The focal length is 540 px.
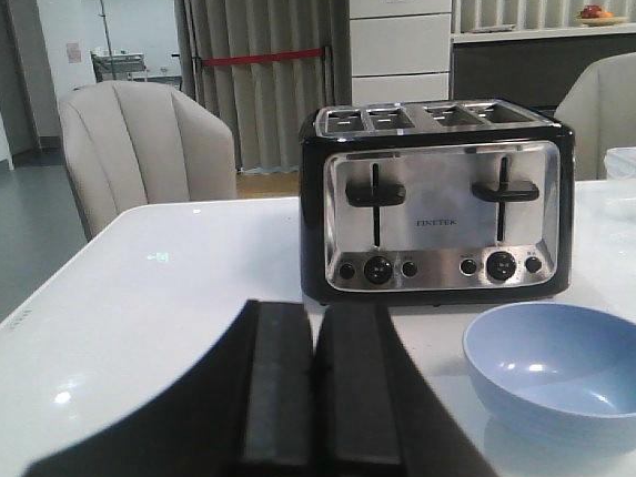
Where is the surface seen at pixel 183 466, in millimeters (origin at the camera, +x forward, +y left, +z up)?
(66, 16, -27)

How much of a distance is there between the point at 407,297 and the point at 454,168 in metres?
0.131

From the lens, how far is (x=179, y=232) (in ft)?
2.639

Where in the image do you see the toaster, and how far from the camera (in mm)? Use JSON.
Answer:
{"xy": [438, 204], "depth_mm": 504}

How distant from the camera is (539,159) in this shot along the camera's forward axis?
1.594 feet

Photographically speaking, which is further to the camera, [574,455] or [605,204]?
[605,204]

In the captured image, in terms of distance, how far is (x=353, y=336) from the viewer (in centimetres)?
10.2

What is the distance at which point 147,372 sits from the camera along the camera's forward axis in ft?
1.546

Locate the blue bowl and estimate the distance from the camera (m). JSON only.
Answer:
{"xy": [568, 369], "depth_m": 0.418}

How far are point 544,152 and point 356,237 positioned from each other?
0.603 feet

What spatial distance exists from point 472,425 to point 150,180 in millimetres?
1406

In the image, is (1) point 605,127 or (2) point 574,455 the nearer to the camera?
(2) point 574,455

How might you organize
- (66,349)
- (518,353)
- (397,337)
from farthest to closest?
(66,349) → (518,353) → (397,337)

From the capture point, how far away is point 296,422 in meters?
0.080

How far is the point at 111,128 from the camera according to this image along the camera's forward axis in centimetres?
152.6

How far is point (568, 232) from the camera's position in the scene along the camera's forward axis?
51.0 centimetres

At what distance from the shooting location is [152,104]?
5.245 feet

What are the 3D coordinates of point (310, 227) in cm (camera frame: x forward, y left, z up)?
(51.7, 0.7, 1.0)

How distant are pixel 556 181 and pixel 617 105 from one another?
1.370 metres
